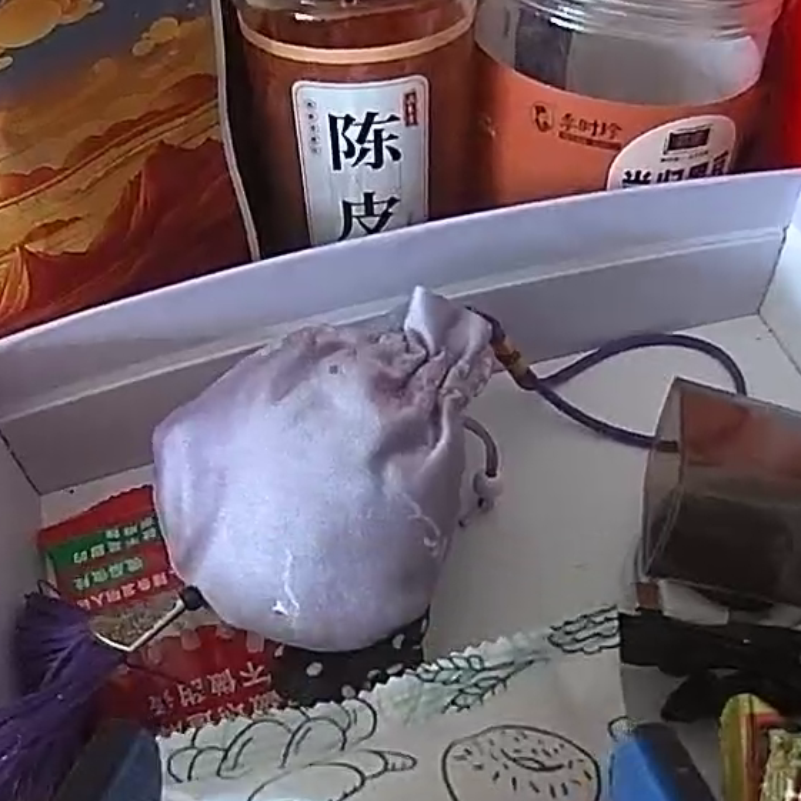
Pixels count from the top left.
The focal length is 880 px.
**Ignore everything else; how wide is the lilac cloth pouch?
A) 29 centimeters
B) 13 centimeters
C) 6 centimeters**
C

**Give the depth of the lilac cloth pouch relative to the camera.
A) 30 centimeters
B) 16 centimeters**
B

